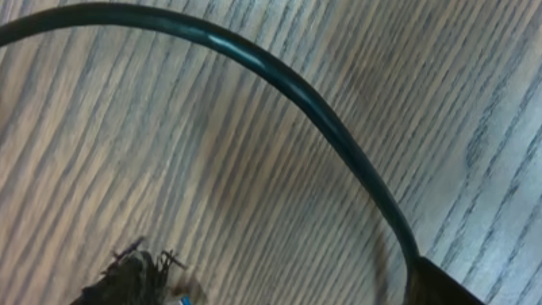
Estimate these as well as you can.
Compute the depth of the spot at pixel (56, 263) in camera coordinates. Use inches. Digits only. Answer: 7.3
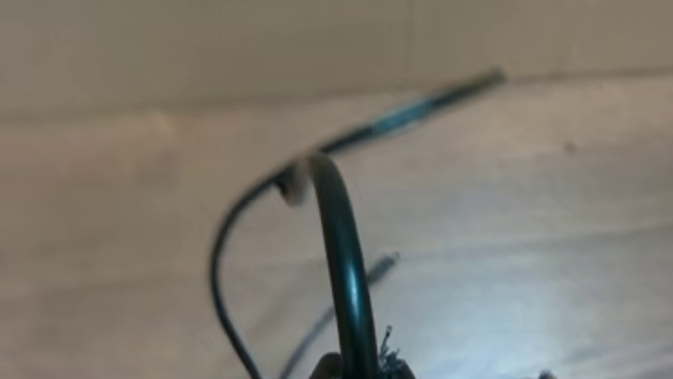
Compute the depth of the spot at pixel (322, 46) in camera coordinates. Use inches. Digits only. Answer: 19.9
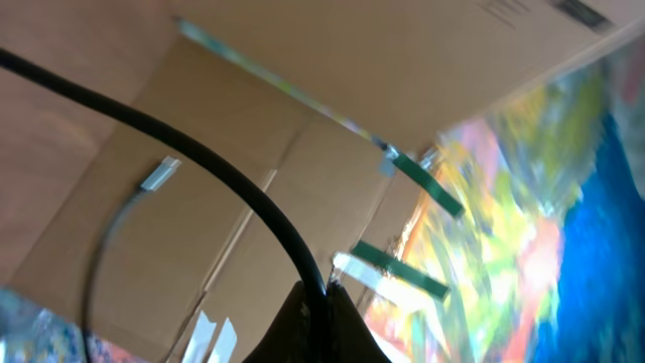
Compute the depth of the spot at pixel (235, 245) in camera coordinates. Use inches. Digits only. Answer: 35.3
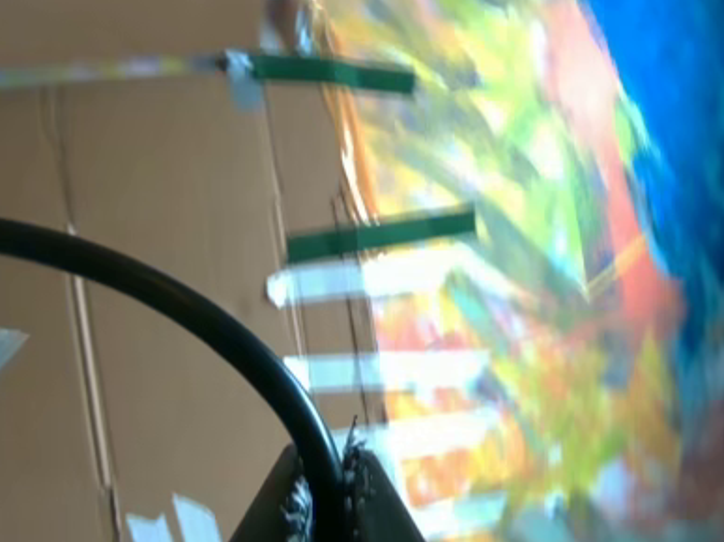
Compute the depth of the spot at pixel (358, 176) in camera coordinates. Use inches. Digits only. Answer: 37.5
